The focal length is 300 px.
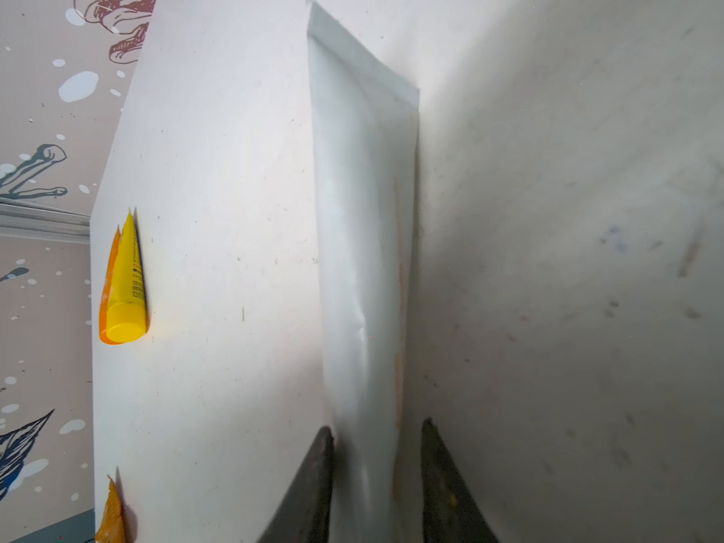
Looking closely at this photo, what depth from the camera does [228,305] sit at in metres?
0.193

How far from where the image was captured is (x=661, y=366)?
0.204 feet

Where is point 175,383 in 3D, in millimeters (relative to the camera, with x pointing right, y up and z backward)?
(-147, -82, -248)

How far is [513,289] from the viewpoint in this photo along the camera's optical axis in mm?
83

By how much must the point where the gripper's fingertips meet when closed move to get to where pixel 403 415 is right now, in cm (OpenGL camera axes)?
(1.1, 0.3, -0.9)

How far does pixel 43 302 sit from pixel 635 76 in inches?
30.07

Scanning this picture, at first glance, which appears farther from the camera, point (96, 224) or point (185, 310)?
point (96, 224)

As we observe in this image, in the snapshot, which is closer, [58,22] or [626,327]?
[626,327]

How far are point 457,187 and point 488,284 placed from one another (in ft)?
0.098

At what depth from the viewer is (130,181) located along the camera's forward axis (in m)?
0.388

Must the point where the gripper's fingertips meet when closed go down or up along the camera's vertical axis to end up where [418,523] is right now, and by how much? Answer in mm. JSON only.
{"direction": "down", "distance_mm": 28}

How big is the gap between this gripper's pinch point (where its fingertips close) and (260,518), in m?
0.108

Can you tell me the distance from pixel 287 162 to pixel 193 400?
6.78 inches

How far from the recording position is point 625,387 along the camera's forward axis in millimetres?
66

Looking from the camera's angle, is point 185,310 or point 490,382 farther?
point 185,310

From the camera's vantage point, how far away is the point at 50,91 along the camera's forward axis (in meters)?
0.431

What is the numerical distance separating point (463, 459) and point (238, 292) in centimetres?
14.6

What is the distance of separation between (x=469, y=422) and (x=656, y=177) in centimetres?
7.4

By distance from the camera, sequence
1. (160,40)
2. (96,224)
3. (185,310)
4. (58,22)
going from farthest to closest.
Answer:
(96,224)
(58,22)
(160,40)
(185,310)

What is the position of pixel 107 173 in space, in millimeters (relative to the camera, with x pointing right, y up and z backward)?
(-398, 145, -491)

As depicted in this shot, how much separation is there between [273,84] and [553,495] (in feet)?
0.672

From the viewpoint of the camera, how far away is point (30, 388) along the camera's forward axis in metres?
0.480

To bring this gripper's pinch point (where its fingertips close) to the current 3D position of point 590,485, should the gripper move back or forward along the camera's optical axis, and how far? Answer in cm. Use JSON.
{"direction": "back", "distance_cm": 2.6}

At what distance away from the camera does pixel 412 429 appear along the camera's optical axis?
0.102m

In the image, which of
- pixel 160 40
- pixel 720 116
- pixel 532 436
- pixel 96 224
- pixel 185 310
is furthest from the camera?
pixel 96 224

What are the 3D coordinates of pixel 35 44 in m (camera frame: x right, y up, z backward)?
(-0.406, 0.265, -0.391)

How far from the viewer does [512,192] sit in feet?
0.274
